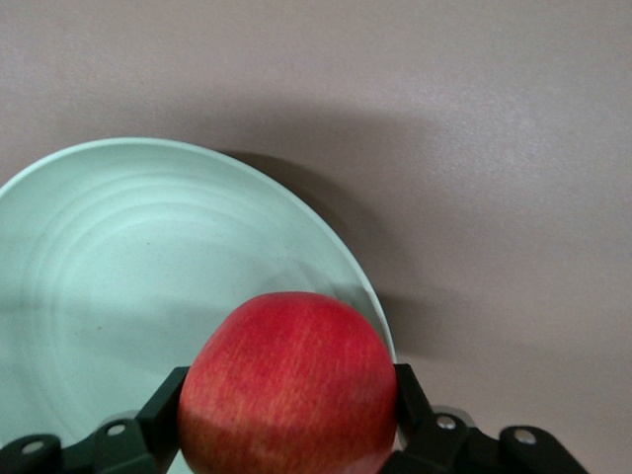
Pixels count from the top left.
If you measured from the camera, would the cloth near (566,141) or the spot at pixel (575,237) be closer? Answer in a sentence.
I don't see the cloth anywhere in the frame.
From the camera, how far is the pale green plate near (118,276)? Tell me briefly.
20.1 centimetres, roughly.
